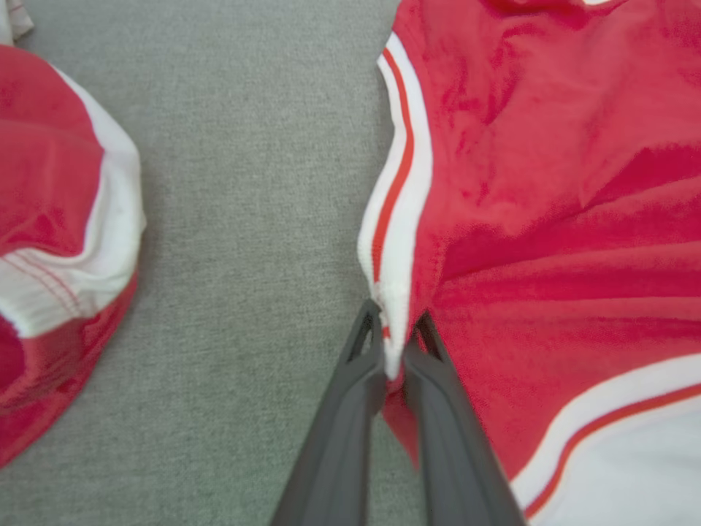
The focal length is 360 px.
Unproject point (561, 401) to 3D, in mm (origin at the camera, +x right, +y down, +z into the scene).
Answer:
(67, 44, 104)

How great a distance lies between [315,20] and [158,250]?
0.450ft

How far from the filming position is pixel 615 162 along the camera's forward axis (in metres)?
0.137

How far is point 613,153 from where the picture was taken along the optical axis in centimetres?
14.0

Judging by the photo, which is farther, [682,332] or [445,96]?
[445,96]

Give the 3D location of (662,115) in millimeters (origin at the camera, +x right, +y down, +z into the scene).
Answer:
(147, -71, 154)

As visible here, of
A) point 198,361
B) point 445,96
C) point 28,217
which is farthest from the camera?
point 445,96

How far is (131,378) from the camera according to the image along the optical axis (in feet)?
0.353

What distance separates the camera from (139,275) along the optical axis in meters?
0.120

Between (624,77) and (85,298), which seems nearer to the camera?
(85,298)

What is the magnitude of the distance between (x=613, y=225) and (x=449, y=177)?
67 millimetres

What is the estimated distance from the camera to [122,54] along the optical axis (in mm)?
164

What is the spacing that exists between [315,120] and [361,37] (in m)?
0.060

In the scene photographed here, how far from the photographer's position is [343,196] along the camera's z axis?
13.2cm

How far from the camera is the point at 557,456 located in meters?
0.098

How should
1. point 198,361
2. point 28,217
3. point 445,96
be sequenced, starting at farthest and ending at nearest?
1. point 445,96
2. point 198,361
3. point 28,217

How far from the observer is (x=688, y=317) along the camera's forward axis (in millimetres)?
112

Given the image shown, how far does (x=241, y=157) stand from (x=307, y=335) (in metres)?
0.073

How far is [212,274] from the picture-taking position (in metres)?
0.120

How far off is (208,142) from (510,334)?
130 millimetres

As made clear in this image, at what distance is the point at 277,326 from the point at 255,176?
5.7cm

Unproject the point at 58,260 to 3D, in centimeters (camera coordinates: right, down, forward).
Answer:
(-6.5, -0.1, 8.4)
